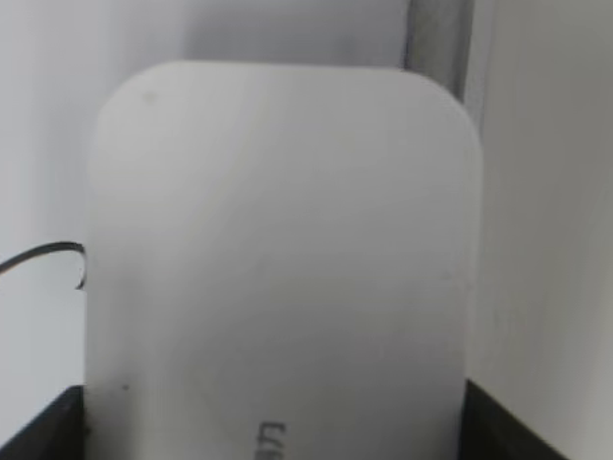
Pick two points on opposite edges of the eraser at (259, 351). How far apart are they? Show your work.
Actual size ≈ 5.9 cm
Opposite edges: (86, 345), (464, 359)
Apparent size = √((464 - 86)² + (359 - 345)²) = 378 px
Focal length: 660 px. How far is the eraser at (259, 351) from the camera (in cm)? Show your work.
Depth = focal length · actual size / apparent size = 660 · 5.9 / 378 = 10.3 cm
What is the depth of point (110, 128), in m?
0.100
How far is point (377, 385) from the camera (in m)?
0.102
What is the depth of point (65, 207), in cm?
17.1
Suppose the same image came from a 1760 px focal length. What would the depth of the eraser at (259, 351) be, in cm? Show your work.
Depth = focal length · actual size / apparent size = 1760 · 5.9 / 378 = 27.5 cm
